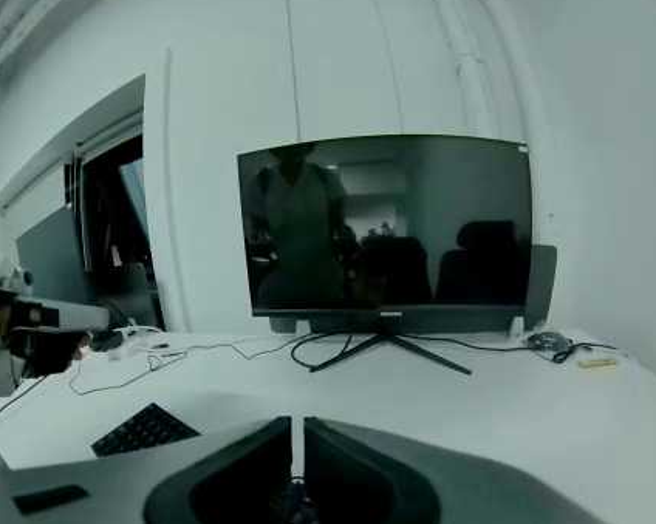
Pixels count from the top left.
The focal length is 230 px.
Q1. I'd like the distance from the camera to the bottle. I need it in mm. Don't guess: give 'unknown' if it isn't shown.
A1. unknown

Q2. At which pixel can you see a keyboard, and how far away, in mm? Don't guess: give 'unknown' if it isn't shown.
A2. (x=143, y=427), 224 millimeters

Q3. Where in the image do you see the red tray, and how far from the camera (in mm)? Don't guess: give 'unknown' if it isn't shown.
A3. unknown

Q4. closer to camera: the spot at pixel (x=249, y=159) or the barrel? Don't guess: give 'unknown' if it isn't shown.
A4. unknown

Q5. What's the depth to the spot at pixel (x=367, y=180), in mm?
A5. about 458 millimeters

